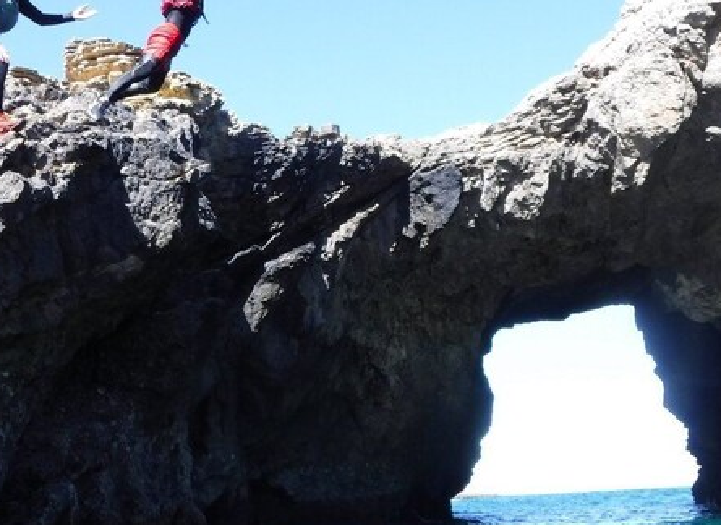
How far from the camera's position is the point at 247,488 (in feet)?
63.3

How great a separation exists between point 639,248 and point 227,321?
8154mm

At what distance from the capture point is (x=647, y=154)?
17915 millimetres

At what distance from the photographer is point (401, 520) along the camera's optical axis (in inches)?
900

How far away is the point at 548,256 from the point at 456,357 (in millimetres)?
2846

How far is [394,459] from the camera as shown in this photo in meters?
22.5

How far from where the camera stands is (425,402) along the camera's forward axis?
22216 mm

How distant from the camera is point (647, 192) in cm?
1888

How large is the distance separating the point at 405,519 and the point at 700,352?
713cm

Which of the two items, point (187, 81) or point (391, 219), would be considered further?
point (391, 219)

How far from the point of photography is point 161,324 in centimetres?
1475

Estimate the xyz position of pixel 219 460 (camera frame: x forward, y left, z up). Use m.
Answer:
(17.48, 2.23, -3.13)

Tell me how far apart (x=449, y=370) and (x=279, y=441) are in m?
3.79

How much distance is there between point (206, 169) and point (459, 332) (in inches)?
376

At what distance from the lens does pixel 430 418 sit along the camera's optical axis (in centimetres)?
2265

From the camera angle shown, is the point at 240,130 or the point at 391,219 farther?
the point at 391,219

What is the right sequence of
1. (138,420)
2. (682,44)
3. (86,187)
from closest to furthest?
1. (86,187)
2. (138,420)
3. (682,44)

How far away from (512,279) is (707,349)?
16.6 ft

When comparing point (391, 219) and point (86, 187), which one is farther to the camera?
point (391, 219)

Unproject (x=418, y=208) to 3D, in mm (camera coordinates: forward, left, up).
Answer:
(19707, -1025, 961)

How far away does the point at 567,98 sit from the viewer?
1922 cm

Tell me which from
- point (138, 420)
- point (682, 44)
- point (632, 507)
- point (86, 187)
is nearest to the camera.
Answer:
point (86, 187)

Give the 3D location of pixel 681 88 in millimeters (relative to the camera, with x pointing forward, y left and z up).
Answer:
(17646, -5003, 2726)
